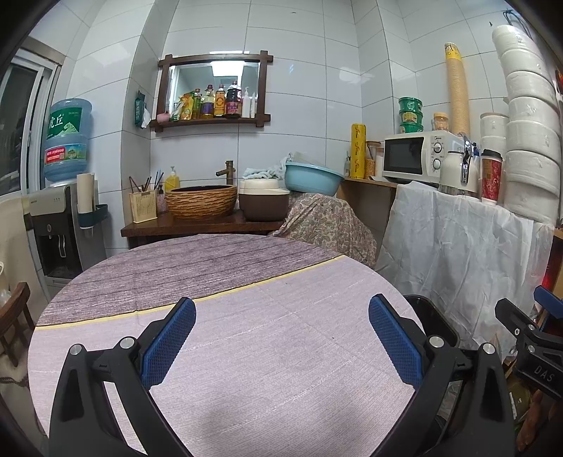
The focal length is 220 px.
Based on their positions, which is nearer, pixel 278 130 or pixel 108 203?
pixel 108 203

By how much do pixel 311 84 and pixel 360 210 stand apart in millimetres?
976

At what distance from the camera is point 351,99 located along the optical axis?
51.34 inches

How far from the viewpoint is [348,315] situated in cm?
34.2

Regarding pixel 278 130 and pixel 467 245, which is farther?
pixel 278 130

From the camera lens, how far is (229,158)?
4.154ft

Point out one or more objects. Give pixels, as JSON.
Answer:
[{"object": "water dispenser", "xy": [56, 225]}, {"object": "wooden chair", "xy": [13, 327]}]

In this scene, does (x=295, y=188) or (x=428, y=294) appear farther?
(x=295, y=188)

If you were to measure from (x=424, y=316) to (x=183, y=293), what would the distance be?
2.439 feet

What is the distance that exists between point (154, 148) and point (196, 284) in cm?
116.1

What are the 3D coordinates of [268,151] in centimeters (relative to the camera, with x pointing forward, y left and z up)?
(130.9, 9.2, 54.0)

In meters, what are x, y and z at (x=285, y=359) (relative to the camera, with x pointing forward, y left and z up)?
(0.252, -0.003, -0.161)

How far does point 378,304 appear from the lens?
0.097 meters

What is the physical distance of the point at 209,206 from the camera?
3.052 ft

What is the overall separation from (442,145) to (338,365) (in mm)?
912

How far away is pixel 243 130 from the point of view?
1234mm

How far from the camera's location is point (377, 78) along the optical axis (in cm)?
107.4

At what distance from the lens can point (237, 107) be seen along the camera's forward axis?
3.554 feet
